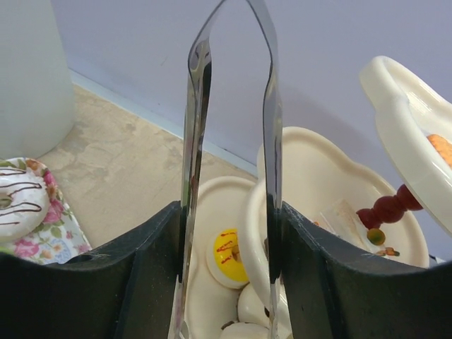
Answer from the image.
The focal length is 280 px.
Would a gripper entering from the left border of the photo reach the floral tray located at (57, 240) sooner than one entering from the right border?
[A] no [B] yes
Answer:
B
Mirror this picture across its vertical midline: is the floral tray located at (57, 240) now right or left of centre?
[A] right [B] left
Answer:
A
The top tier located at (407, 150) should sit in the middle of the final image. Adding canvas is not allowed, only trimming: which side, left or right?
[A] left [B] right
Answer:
A
